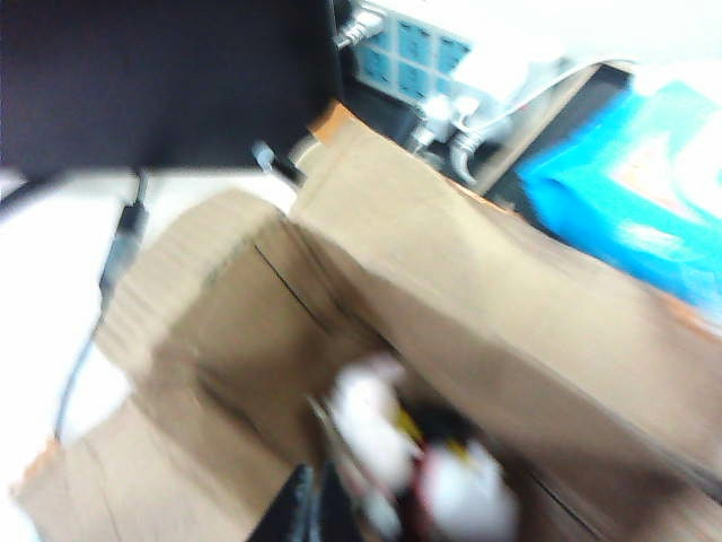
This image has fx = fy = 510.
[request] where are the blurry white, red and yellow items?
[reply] they're inside the open cardboard box.
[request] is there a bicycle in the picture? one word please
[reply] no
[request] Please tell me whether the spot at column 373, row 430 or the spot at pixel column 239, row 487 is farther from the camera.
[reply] the spot at column 373, row 430
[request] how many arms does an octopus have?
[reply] an octopus has eight arms.
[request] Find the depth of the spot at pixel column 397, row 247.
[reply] 21.7 cm
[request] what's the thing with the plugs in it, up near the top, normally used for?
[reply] it's used to power several electrical devices from one place.
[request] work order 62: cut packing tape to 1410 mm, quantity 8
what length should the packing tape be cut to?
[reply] the packing tape should be cut to 1410 mm.
